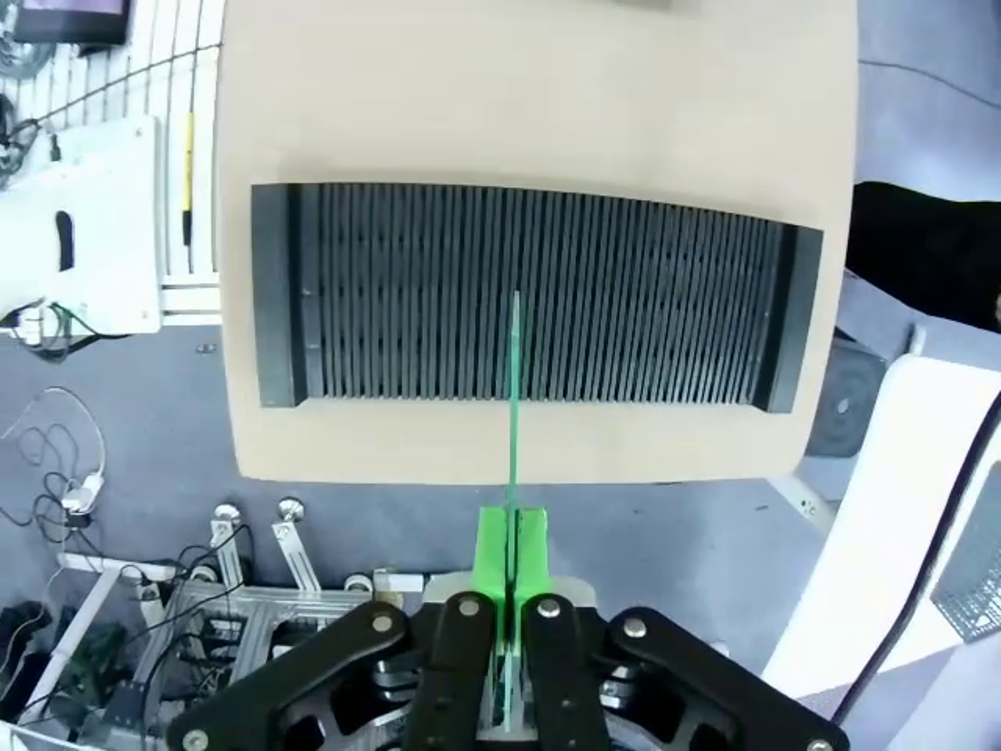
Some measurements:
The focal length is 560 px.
From the camera, how far is the rack at pixel column 407, row 298?
approximately 44cm
will need to grip the rack at pixel column 407, row 298, how wide is it
approximately 18cm
